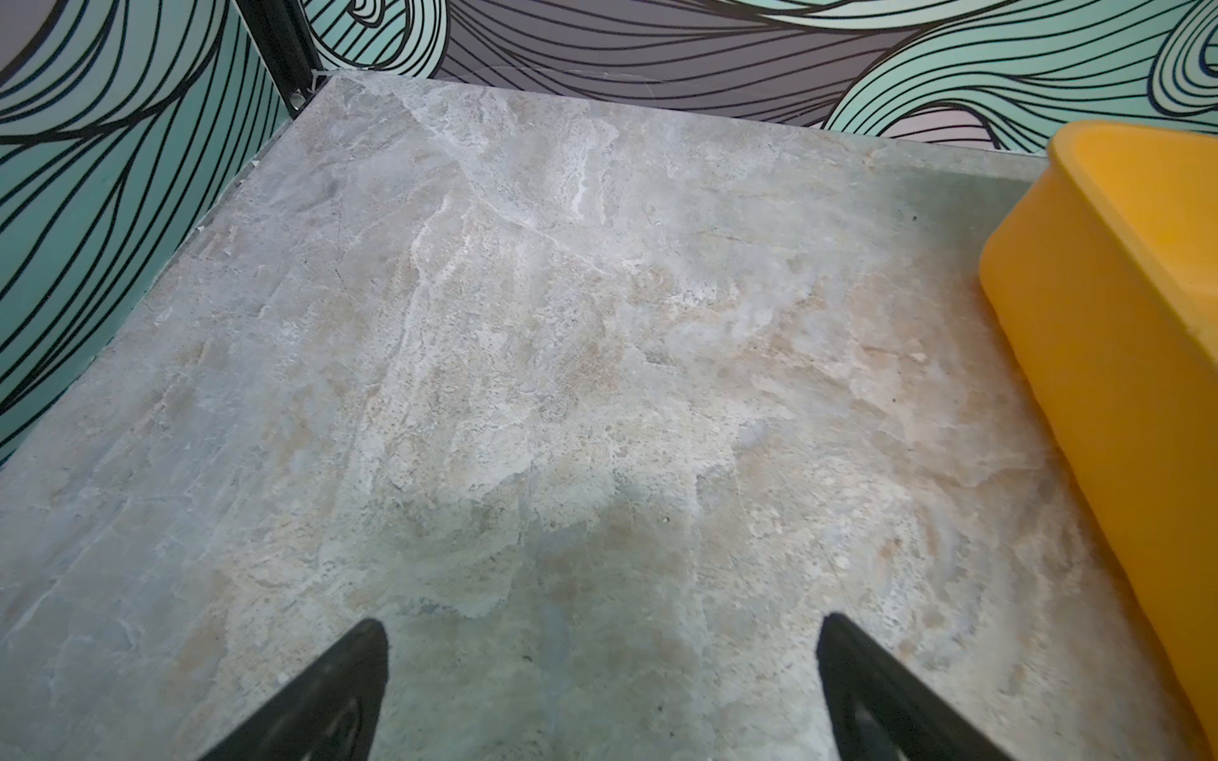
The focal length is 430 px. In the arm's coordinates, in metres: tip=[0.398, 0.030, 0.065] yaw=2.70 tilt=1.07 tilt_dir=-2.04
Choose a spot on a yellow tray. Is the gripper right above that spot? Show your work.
Yellow tray: pixel (1101, 255)
Where the gripper would land: (593, 654)
Gap right in the picture ≈ 0.203 m
Gap up in the picture ≈ 0.127 m
Picture right, in the arm's axes = (cos(yaw), sin(yaw)) = (cos(2.70), sin(2.70)) = (-0.904, 0.427)
Picture up, in the arm's axes = (-sin(yaw), cos(yaw)) = (-0.427, -0.904)
Move = gap right × picture right + gap up × picture up = 0.203 × (-0.904, 0.427) + 0.127 × (-0.427, -0.904) = (-0.238, -0.028) m
Goal = tip + move = (0.398, 0.030) + (-0.238, -0.028) = (0.160, 0.002) m
Length of the move = √((-0.238)² + (-0.028)²) = 0.240 m
Lined up (within 0.02 m)? 0.240 ≥ 0.02, so no
